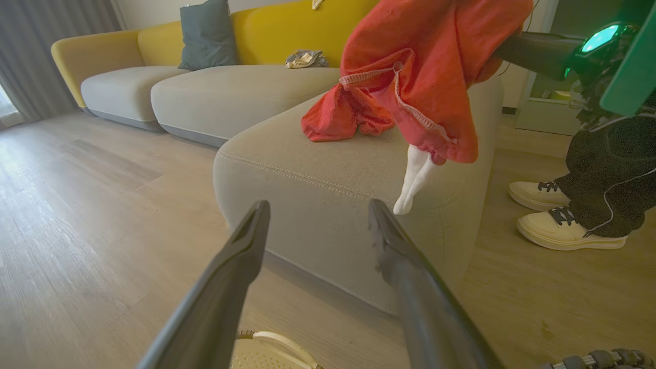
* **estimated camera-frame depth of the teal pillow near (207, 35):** 1.594 meters.
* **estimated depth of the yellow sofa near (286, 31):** 1.434 meters.
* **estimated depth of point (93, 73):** 2.133 meters.
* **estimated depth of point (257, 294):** 0.635 meters.
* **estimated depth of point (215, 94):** 1.131 meters.
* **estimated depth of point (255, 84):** 1.062 meters.
